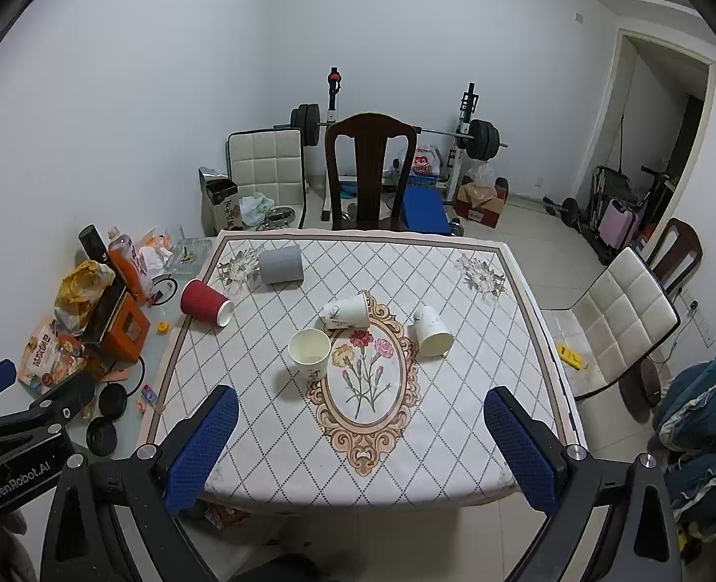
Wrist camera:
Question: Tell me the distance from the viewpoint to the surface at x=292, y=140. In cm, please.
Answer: It's roughly 133.6 cm from the lens.

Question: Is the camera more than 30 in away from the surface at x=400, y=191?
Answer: yes

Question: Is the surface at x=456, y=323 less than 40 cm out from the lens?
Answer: no

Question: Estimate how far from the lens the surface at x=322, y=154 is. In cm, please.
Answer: Somewhere near 230.8 cm.

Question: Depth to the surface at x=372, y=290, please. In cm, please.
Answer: The camera is 71.3 cm from the surface at x=372, y=290.

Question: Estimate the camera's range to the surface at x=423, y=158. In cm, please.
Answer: Close to 205.4 cm.

